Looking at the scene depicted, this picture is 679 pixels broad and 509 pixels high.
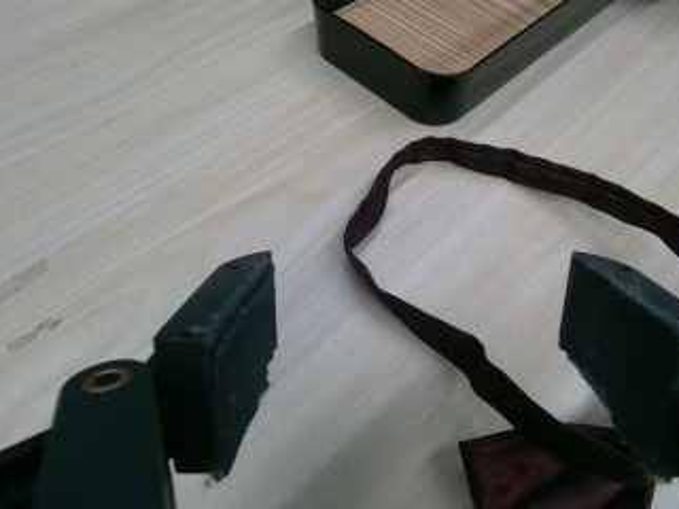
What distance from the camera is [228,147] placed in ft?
0.723

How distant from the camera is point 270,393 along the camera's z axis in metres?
0.161

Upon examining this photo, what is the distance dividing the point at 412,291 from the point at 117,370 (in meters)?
0.125

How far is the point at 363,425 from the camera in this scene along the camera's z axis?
15.4 cm

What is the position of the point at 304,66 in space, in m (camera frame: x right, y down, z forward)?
(-0.018, -0.100, 0.248)

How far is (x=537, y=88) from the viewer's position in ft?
0.776

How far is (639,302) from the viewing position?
0.074 m

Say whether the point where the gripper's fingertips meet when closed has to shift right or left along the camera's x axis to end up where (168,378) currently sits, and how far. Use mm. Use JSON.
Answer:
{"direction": "left", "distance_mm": 45}

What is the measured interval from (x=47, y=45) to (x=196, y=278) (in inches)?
6.95

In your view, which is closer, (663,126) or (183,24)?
(663,126)

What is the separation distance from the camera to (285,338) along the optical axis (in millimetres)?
171

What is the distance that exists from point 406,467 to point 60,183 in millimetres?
187

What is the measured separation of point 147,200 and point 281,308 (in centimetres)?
8.0

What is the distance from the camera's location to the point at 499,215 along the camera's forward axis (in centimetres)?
19.6

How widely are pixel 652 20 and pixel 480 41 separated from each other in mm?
123

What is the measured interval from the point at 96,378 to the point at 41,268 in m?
0.146

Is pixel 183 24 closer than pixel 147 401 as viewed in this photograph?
No

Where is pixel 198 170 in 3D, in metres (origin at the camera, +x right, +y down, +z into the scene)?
(-0.063, -0.038, 0.214)

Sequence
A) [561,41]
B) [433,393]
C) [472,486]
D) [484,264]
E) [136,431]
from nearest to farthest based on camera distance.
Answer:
1. [136,431]
2. [472,486]
3. [433,393]
4. [484,264]
5. [561,41]

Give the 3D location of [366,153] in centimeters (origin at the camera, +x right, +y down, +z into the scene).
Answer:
(1.3, -4.7, 21.6)

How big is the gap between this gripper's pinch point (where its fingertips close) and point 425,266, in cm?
7.4

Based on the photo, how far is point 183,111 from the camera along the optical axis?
0.234 metres

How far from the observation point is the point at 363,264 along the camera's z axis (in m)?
0.180

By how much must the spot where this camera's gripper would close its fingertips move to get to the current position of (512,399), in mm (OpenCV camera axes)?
(34, 37, 25)

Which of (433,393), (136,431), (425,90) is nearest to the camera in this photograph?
(136,431)

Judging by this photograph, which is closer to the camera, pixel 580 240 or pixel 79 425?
pixel 79 425

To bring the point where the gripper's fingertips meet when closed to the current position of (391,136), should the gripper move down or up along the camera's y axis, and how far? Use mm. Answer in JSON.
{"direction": "up", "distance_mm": 64}
